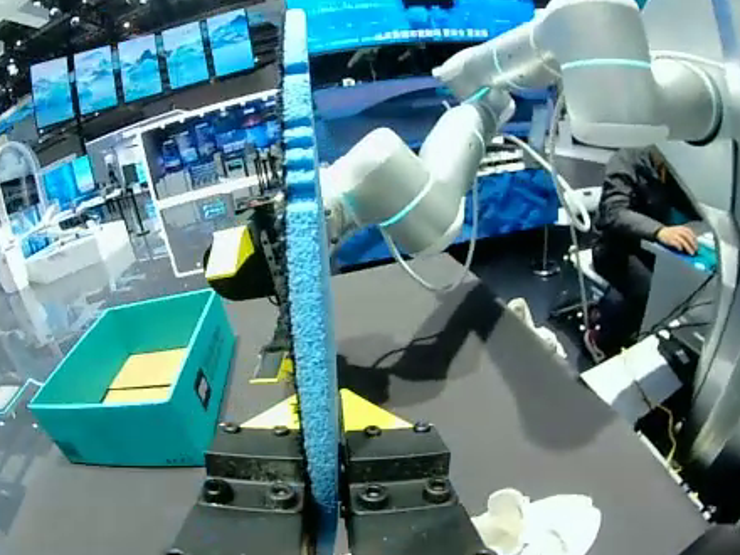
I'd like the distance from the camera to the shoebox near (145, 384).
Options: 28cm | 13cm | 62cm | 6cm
62cm
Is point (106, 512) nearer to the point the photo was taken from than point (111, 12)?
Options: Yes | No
Yes
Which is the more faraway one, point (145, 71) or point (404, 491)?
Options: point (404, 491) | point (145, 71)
point (145, 71)
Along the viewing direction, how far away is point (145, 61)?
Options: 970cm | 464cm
464cm
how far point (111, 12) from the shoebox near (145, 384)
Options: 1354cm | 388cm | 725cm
725cm
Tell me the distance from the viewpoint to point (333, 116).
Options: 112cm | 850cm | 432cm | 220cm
220cm
